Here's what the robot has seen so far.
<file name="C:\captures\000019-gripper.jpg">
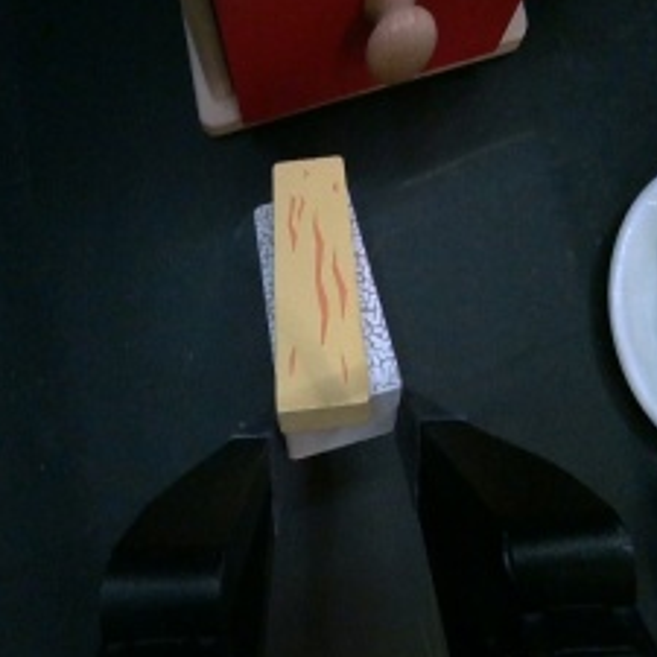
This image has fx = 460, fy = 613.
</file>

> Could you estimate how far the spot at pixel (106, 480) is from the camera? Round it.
19 cm
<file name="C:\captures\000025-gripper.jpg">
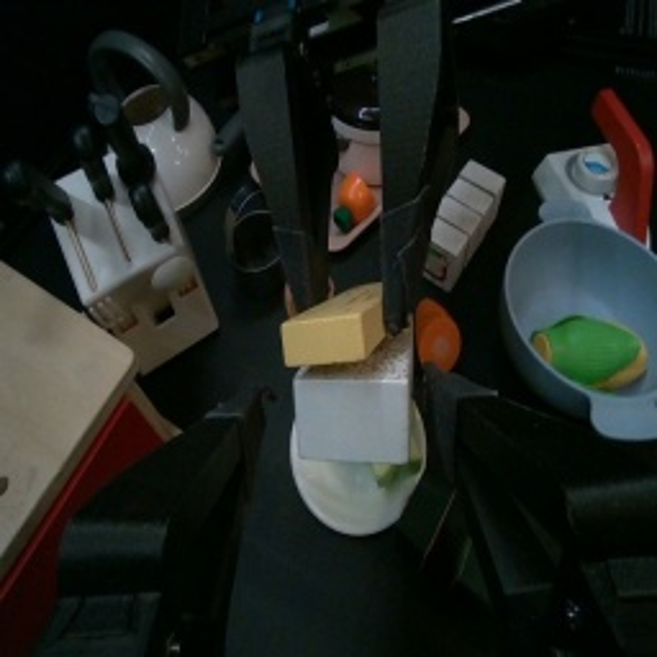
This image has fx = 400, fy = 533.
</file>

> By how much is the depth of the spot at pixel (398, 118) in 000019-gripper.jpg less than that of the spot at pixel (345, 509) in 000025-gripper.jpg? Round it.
6 cm
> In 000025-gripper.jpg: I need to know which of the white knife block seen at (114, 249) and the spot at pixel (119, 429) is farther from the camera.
the white knife block seen at (114, 249)
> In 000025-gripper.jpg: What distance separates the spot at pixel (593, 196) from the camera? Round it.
38 cm
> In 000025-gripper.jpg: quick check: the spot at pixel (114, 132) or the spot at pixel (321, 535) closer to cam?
the spot at pixel (114, 132)
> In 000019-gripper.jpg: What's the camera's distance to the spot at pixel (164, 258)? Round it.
21 cm
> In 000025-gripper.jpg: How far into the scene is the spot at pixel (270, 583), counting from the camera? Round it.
27 cm
